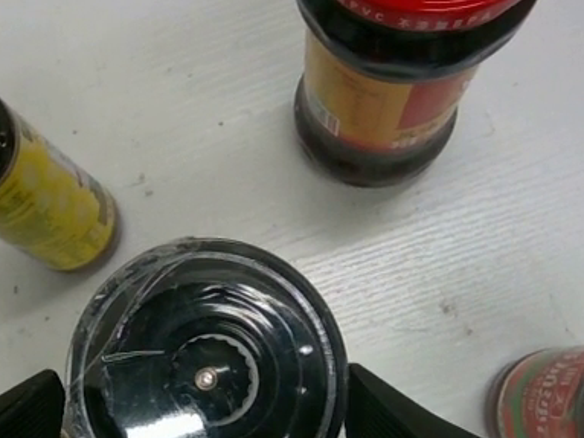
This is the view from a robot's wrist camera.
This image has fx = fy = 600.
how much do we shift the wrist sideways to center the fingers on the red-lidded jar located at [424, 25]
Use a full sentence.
The lateral offset of the red-lidded jar located at [424, 25] from the gripper fingertips is 5.3 centimeters right.
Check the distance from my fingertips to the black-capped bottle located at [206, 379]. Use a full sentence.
Right now, the black-capped bottle located at [206, 379] is 1.8 centimeters from the gripper tips.
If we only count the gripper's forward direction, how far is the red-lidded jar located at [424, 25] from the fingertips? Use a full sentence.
In the gripper's forward direction, the gap from the tips to the red-lidded jar located at [424, 25] measures 5.8 centimeters.
